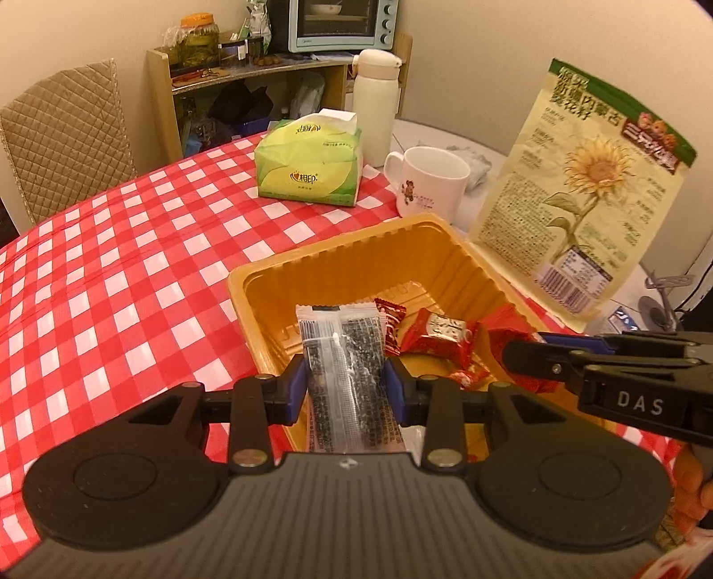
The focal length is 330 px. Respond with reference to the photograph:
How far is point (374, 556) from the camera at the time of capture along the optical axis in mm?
36

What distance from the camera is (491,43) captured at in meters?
0.792

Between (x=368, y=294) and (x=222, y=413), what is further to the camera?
(x=368, y=294)

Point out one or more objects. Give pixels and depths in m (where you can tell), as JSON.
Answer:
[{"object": "green tissue pack", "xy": [308, 165], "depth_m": 0.387}, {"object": "white flask", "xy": [374, 107], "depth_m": 0.442}, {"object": "red checked tablecloth", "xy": [112, 276], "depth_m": 0.320}, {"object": "orange tray", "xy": [357, 250], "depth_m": 0.293}, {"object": "padded chair", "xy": [63, 134]}, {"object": "tall sunflower-seed bag", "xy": [588, 192], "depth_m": 0.273}]

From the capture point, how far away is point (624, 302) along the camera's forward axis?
36.0 centimetres

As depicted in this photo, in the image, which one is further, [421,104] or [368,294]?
[421,104]

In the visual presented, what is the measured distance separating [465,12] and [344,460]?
1246 mm

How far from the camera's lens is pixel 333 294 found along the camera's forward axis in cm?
30.5

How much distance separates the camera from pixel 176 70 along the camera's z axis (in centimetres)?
79.1

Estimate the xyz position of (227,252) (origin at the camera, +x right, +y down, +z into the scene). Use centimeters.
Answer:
(-13.7, -3.3, 36.1)

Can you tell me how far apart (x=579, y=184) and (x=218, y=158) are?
1.756ft

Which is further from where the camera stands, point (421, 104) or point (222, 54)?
point (421, 104)

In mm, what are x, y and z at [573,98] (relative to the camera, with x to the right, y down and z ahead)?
(244, -198, 256)

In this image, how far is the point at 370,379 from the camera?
143 mm

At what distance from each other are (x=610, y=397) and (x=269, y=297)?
0.244m

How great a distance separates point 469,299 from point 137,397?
31.4cm

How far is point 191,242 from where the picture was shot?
14.46 inches

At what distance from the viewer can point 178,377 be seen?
0.836 ft
